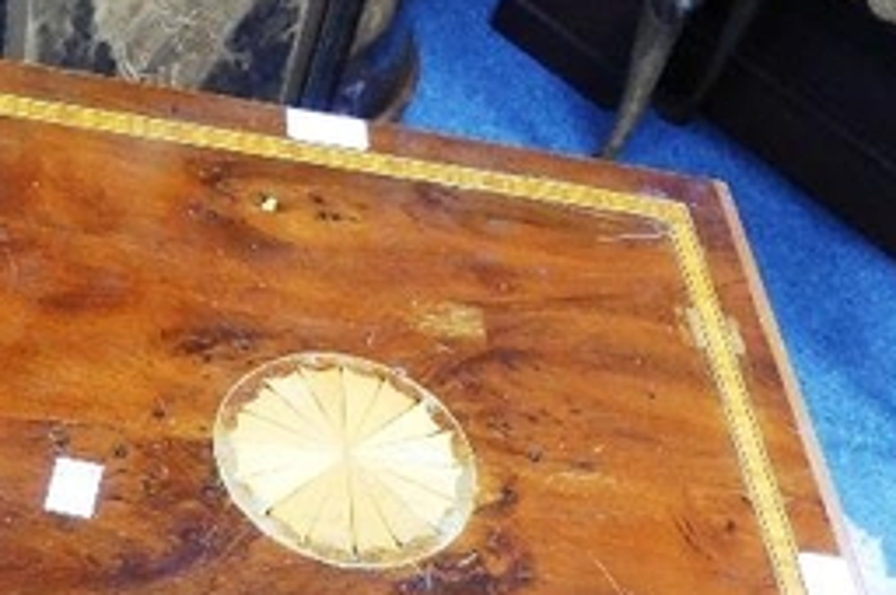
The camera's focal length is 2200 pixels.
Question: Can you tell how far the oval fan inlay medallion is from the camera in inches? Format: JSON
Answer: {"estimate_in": 36.3}

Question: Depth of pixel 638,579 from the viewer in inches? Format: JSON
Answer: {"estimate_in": 36.3}

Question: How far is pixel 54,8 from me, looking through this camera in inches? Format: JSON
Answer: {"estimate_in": 46.5}

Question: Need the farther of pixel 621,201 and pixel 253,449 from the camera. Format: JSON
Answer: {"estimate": "pixel 621,201"}

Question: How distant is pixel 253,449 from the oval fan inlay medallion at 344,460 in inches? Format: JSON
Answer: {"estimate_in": 1.5}

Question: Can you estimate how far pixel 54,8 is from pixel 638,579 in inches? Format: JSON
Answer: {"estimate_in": 18.8}

